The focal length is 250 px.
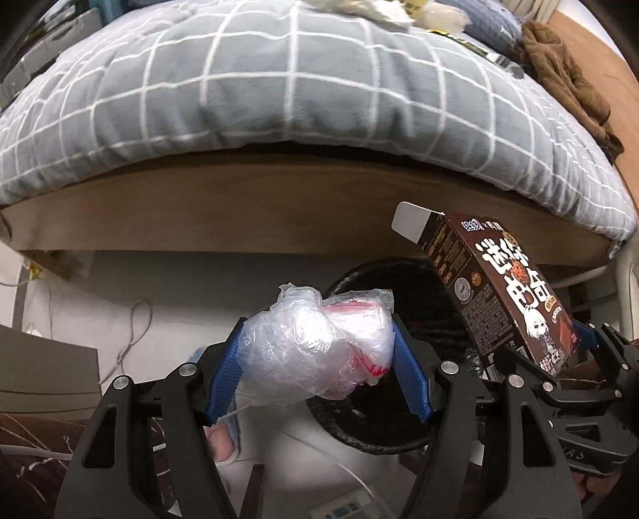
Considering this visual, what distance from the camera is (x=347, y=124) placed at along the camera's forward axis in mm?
124

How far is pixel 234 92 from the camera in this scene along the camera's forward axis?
0.342 feet

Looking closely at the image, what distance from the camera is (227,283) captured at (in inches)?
21.75

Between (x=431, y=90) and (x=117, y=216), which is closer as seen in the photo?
(x=431, y=90)

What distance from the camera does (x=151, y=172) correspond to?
0.530 ft

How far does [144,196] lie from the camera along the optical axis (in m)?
0.190

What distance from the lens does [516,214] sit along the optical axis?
0.225 metres

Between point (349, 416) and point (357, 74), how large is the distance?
1.271ft

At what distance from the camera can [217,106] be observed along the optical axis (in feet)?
0.354

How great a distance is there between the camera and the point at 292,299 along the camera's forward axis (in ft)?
0.315

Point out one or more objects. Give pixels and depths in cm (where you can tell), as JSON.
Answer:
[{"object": "round black trash bin", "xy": [419, 435], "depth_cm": 26.2}, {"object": "box", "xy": [503, 295]}, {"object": "brown garment", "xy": [566, 76]}, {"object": "grey checked duvet", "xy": [279, 88], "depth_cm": 10.6}, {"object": "power strip", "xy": [352, 507]}, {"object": "crumpled clear plastic bag", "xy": [319, 347]}]

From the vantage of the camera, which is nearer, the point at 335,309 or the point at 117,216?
the point at 335,309

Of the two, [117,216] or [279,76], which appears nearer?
[279,76]

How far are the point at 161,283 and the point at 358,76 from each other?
61.5 centimetres

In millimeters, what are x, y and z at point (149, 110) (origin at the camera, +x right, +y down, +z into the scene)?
(-104, -94, 103)

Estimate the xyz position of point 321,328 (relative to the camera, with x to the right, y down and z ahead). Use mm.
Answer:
(2, 24, 88)

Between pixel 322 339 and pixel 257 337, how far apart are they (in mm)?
25

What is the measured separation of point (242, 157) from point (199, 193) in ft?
0.196
